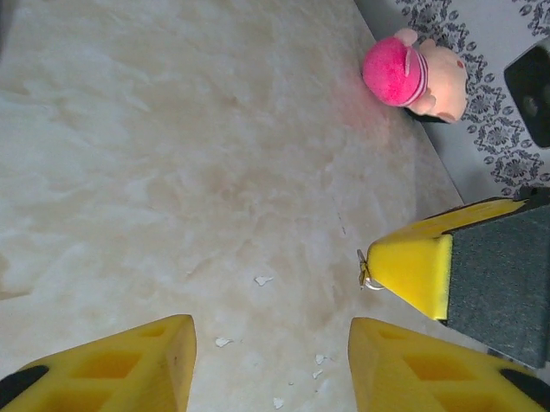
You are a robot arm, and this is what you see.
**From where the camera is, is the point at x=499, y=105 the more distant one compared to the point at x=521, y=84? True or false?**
True

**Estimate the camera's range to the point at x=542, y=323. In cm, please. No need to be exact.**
Approximately 12 cm

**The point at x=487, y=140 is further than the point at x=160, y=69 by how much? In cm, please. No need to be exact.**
Approximately 31 cm

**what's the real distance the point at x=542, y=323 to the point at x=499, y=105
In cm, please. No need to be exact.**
Approximately 54 cm

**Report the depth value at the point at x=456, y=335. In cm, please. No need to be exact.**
Approximately 38 cm

